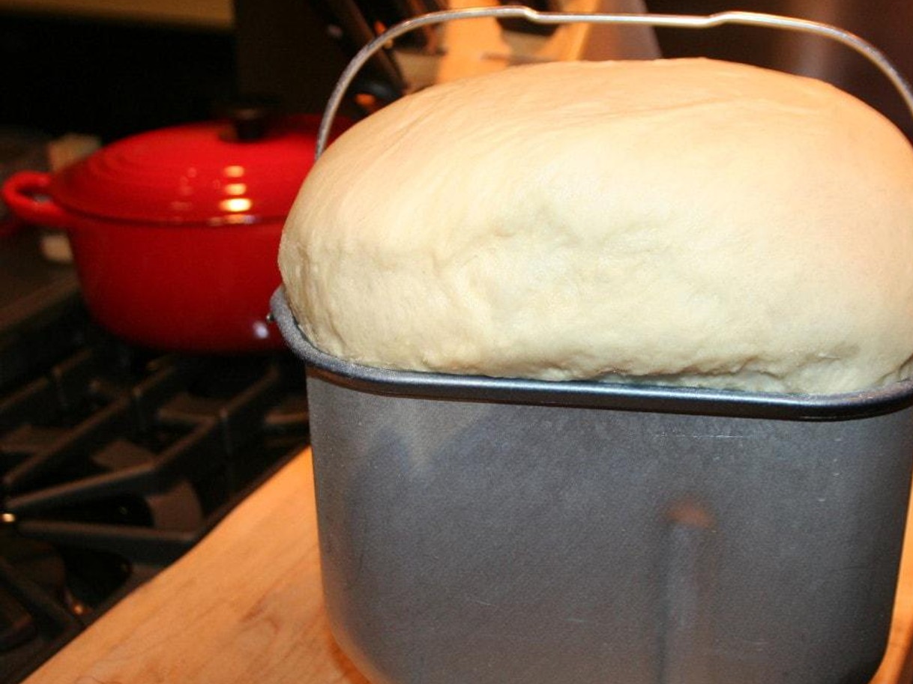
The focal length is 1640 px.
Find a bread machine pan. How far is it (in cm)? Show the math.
Position in the image: (609, 548)
Endpoints: (318, 537), (894, 563)
Size in pixels = √((894 - 318)² + (563 - 537)²) = 577 px
Actual size ≈ 19.3 cm
Distance = focal length × actual size / size in pixels = 1640 × 19.3 / 577 = 54.9 cm
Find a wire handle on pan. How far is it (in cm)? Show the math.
Position in the image: (636, 19)
Endpoints: (366, 44), (907, 82)
Size in pixels = √((907 - 366)² + (82 - 44)²) = 542 px
Actual size ≈ 19.5 cm
Distance = focal length × actual size / size in pixels = 1640 × 19.5 / 542 = 59.0 cm
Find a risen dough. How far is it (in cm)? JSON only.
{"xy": [622, 233], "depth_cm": 51.7}
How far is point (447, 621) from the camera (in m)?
0.565
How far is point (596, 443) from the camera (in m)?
0.530
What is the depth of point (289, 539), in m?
0.762
